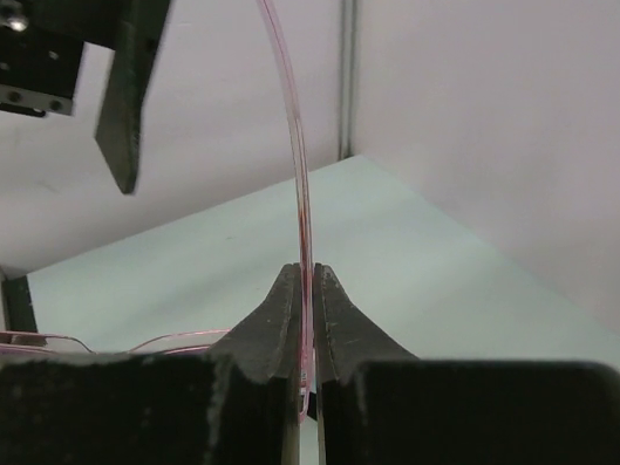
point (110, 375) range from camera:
34mm
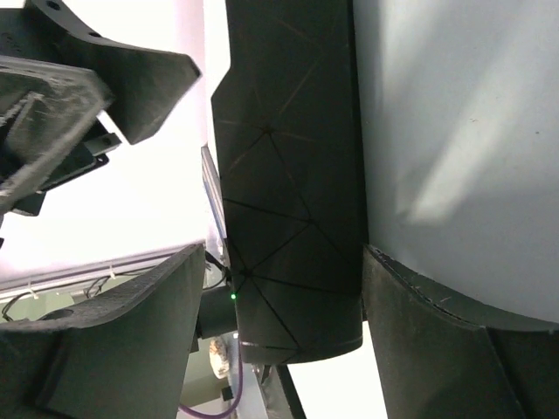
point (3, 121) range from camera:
154mm
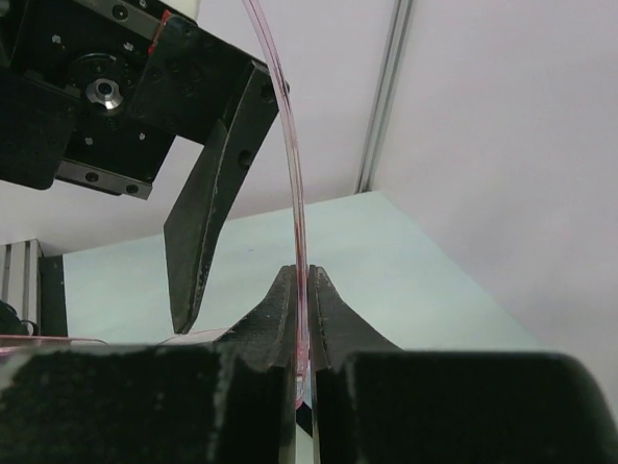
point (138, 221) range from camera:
825mm
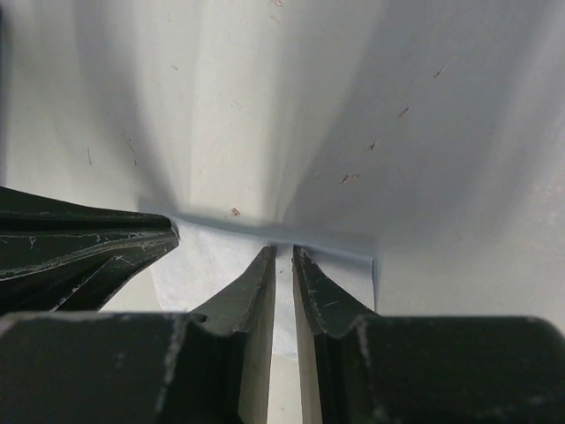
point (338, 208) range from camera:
134mm
